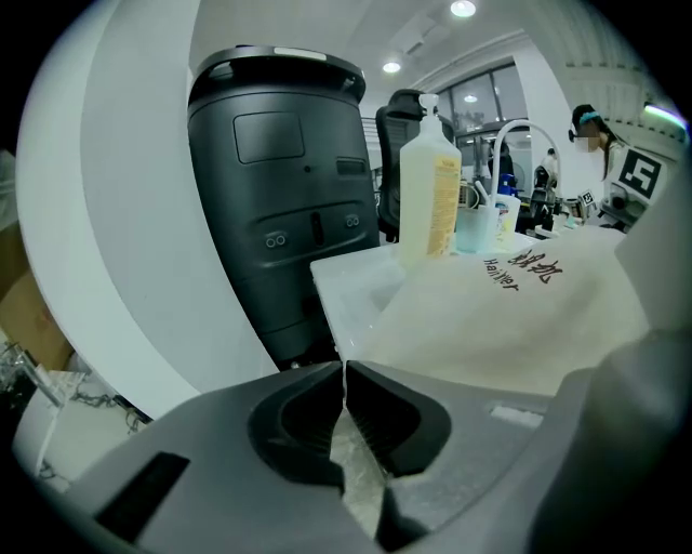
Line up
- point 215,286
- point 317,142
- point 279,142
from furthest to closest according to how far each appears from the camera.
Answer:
point 317,142
point 279,142
point 215,286

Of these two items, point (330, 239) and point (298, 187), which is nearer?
point (298, 187)

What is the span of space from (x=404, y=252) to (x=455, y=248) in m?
0.177

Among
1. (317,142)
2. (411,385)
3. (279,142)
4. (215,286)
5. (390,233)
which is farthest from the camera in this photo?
(390,233)

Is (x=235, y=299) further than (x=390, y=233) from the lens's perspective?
No

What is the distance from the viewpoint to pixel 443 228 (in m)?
0.252

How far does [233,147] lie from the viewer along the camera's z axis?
0.259 metres

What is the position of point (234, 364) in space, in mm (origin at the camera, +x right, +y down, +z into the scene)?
(-199, 151, 243)

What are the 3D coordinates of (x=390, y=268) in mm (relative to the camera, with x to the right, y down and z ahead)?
(84, -20, 292)

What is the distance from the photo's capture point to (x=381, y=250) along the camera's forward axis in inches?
13.62

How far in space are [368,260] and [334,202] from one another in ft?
0.718

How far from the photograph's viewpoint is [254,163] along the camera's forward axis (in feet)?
0.965

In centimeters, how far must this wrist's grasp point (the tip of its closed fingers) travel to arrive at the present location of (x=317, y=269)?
20.8

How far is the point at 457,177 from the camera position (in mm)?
215

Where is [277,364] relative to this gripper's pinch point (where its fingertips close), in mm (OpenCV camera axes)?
(-235, 229, 382)

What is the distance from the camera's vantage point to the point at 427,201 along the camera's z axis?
0.220m

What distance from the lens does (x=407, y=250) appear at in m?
0.291

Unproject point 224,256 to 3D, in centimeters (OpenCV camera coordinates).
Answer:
(-29.0, -5.6, 34.0)

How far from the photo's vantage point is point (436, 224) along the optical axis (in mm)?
241

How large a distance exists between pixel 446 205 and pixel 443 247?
78 millimetres

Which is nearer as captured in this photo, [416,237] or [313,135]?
[416,237]

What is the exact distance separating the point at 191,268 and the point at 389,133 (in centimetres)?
89.7

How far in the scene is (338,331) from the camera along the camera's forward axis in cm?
16.9

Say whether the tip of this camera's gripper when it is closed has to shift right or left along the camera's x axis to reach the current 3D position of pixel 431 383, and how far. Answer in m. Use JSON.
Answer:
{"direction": "right", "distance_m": 0.035}

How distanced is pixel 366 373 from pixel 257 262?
1.247ft

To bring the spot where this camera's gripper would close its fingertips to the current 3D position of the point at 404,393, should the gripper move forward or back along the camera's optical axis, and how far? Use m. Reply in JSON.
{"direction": "back", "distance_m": 0.047}

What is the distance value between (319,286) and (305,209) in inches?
9.52
